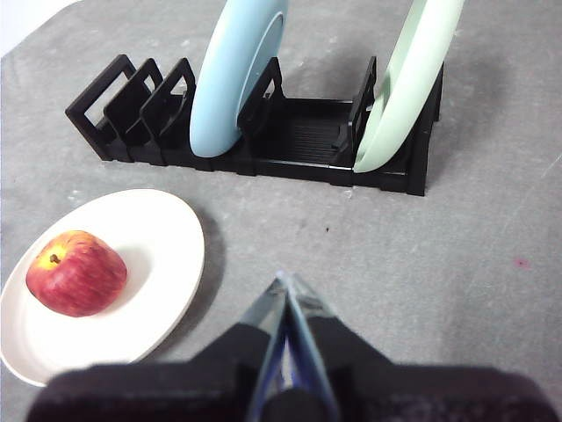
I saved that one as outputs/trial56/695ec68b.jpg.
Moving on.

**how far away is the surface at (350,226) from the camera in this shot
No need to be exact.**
37 centimetres

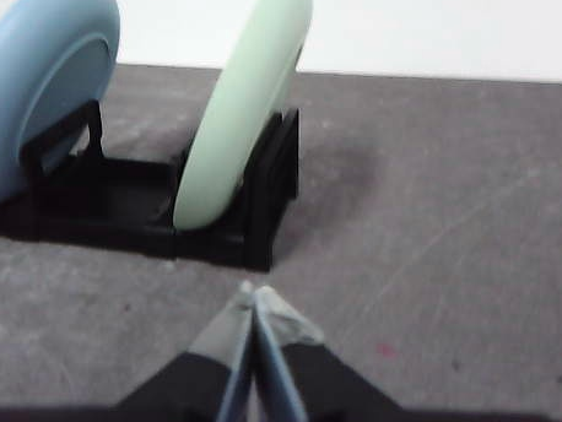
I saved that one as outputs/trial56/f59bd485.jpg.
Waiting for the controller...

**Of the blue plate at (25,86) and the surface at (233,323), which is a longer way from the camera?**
The blue plate at (25,86)

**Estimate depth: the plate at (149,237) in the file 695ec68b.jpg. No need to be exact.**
41 centimetres

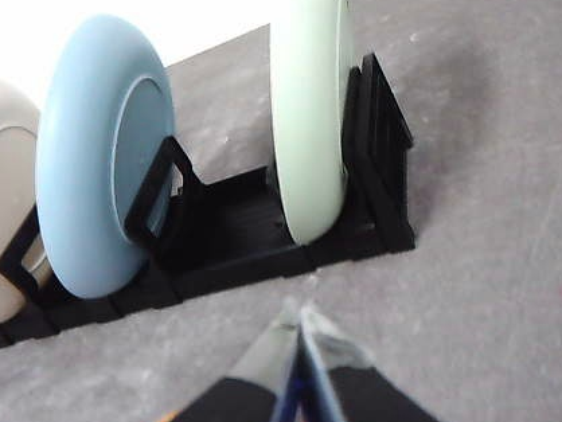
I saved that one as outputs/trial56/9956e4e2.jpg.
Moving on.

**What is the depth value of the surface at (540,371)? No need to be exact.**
28 centimetres

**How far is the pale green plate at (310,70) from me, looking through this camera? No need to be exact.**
29 centimetres

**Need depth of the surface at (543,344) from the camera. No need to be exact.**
29 centimetres

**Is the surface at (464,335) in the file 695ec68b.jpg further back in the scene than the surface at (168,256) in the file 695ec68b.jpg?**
No

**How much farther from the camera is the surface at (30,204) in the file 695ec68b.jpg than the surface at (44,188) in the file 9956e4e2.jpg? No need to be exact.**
15 centimetres

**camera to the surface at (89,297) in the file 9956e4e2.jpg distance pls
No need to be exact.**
42 centimetres

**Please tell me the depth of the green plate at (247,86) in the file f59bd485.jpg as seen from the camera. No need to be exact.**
29 centimetres

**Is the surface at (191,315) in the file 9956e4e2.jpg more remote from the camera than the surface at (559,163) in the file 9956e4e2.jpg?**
Yes

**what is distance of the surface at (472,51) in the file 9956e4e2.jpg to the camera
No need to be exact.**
50 centimetres

